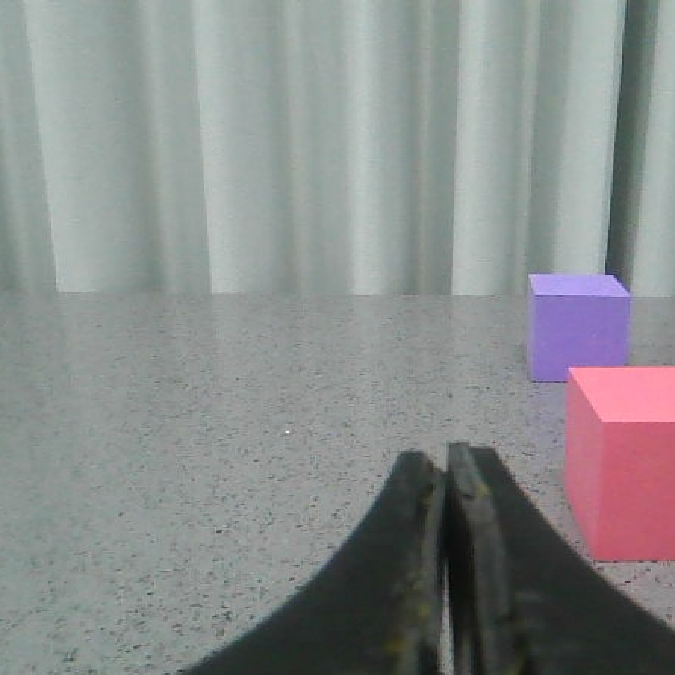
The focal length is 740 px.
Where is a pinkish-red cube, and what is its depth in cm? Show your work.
Position in the image: (659, 465)
Edge pixels: (661, 368), (661, 559)
Span in the image = 559 - 368 = 191 px
Actual span ≈ 8.0 cm
Depth = focal length · actual span / span in the image = 740 · 8.0 / 191 = 31.0 cm
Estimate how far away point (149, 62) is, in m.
0.672
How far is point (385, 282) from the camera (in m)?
0.714
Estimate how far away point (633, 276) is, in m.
0.729
